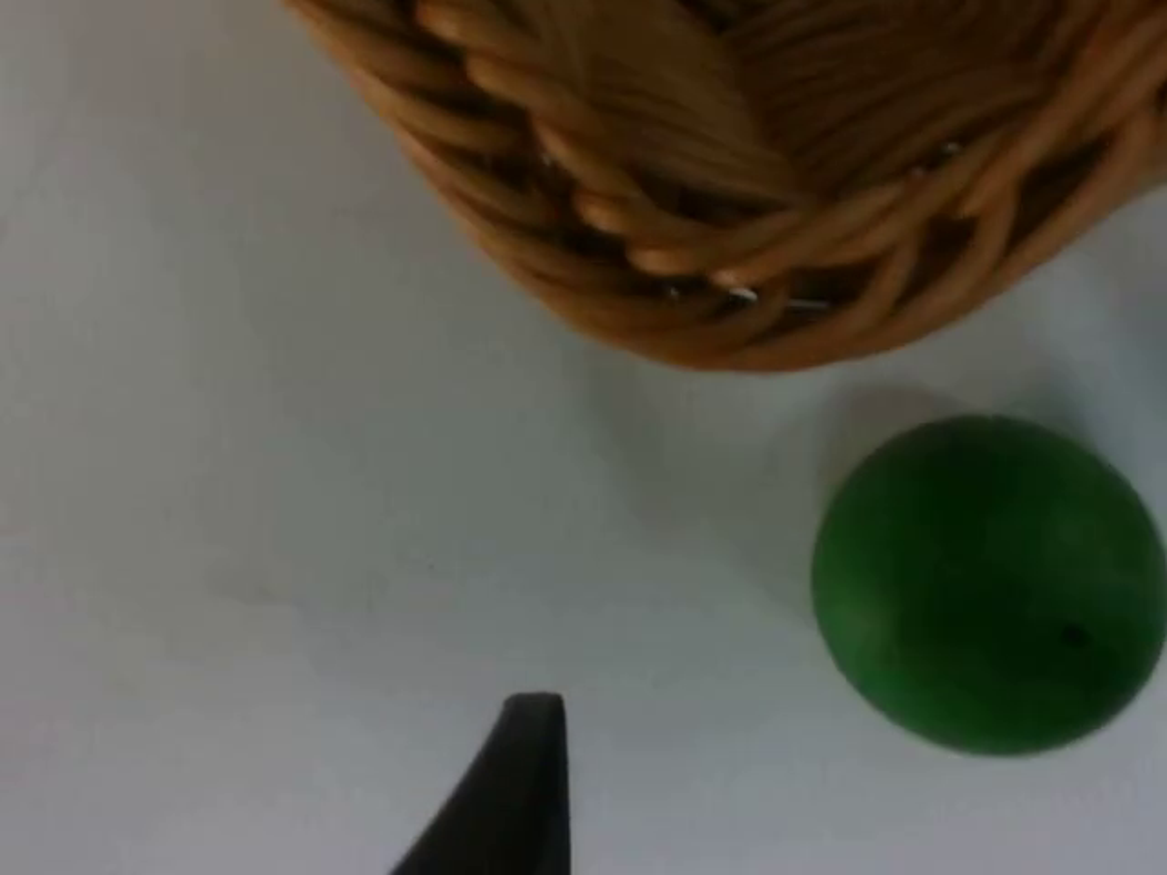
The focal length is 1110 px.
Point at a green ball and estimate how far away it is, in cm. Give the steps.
Location: (991, 582)
Opposite edges: (988, 416), (988, 753)
Size in the image = 753 - 416 = 337 px
Actual size ≈ 4.3 cm
Depth = focal length × actual size / size in the image = 1110 × 4.3 / 337 = 14.2 cm
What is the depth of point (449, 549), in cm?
16.4
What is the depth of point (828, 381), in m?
0.162
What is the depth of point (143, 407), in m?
0.161
